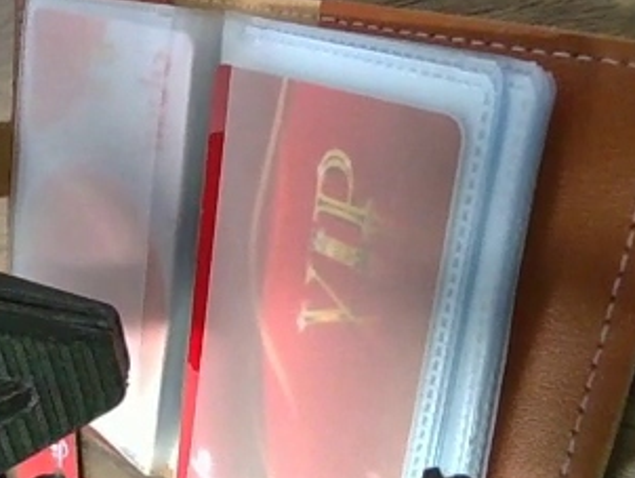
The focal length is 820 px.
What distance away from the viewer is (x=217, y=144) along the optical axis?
0.142 m

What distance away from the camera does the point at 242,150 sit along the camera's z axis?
0.137 metres

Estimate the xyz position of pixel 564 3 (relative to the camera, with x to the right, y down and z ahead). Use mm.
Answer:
(30, -29, 104)

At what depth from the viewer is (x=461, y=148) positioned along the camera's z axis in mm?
105

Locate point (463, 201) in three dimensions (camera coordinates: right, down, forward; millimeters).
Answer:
(18, -5, 105)

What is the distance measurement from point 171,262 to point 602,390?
8.3 centimetres

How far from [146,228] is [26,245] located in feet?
0.162

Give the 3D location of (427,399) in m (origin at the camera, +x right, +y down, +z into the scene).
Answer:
(0.015, 0.021, 0.112)

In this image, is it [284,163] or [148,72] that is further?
[148,72]

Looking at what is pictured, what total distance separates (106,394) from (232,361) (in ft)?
0.074

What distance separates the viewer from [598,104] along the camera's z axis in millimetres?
98

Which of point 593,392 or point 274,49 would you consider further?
point 274,49

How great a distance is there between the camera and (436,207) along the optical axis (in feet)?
0.355

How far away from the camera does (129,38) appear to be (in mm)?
156

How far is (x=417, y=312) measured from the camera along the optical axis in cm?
11.2

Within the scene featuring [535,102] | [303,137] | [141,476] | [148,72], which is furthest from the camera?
[141,476]

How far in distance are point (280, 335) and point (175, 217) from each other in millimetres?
34

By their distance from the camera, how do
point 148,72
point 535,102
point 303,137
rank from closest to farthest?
1. point 535,102
2. point 303,137
3. point 148,72

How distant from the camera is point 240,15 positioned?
0.138 metres

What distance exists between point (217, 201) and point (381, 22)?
42mm

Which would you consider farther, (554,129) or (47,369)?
(47,369)

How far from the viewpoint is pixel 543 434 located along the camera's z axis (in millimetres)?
105
